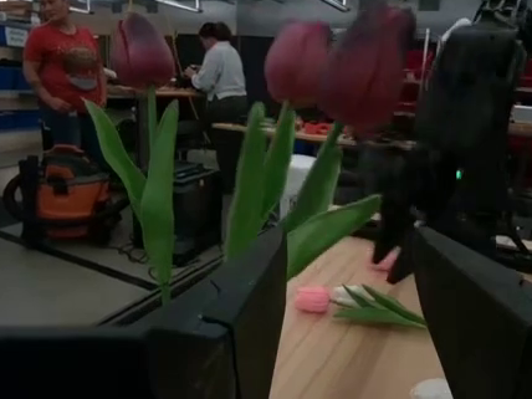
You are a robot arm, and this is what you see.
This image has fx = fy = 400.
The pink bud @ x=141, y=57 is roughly 1.3 inches across.
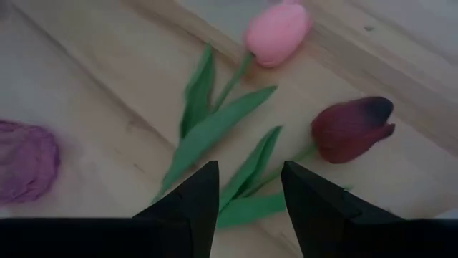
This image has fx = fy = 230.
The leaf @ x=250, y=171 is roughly 0.6 inches across.
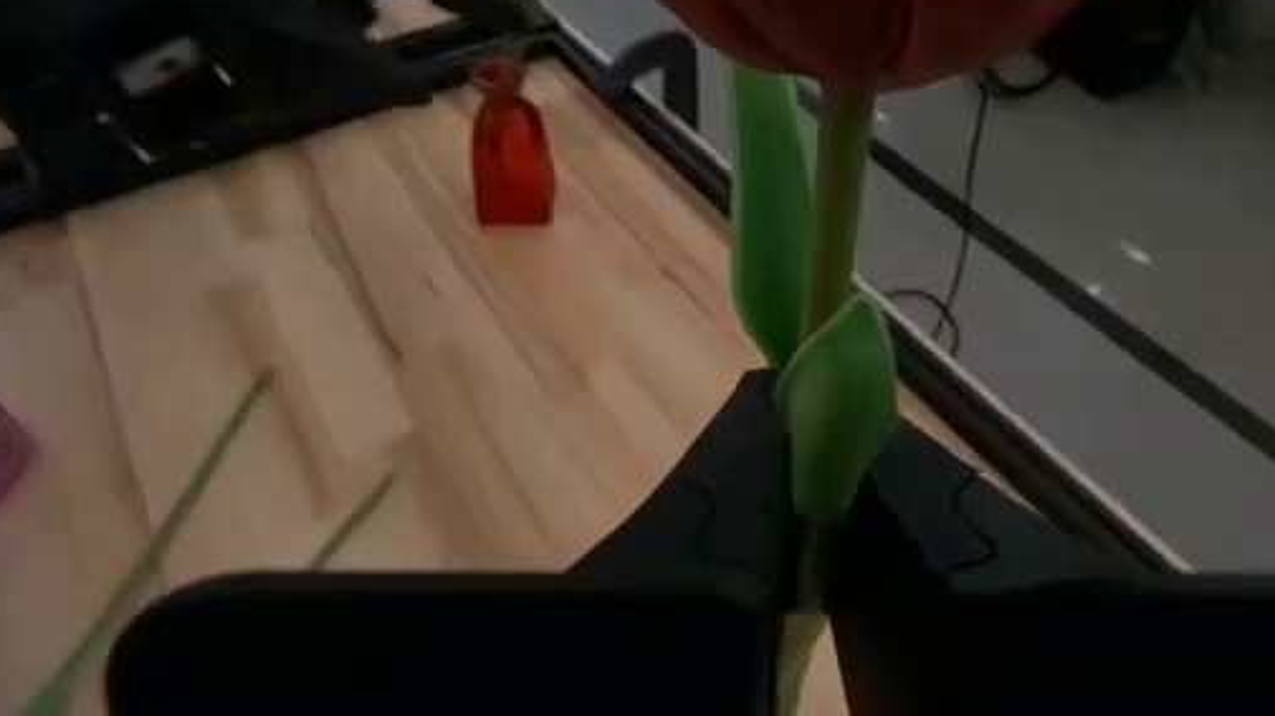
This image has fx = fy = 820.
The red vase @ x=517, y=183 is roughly 1.9 inches across.
